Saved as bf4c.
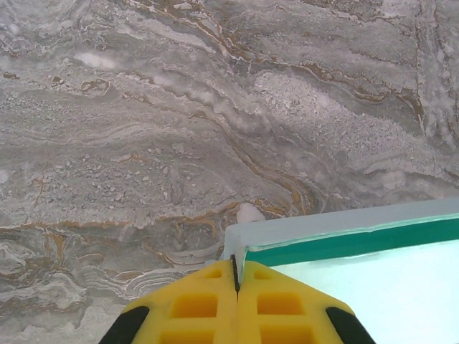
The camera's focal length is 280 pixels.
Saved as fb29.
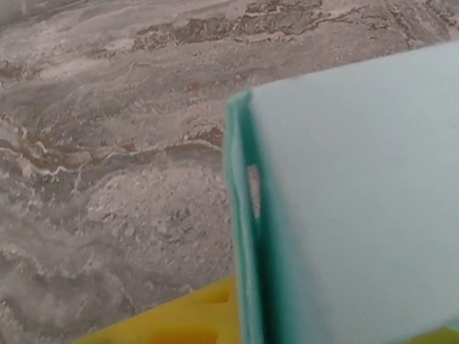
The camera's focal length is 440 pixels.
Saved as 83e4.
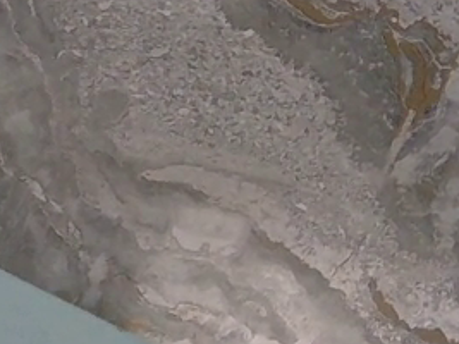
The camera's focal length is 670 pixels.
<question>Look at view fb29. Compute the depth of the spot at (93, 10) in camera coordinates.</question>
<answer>11.7 inches</answer>
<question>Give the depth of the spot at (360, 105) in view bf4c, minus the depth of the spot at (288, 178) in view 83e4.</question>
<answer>1.5 inches</answer>
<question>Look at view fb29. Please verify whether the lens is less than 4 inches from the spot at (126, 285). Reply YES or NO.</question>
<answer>NO</answer>
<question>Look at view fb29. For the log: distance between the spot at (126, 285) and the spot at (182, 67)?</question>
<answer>5.0 inches</answer>
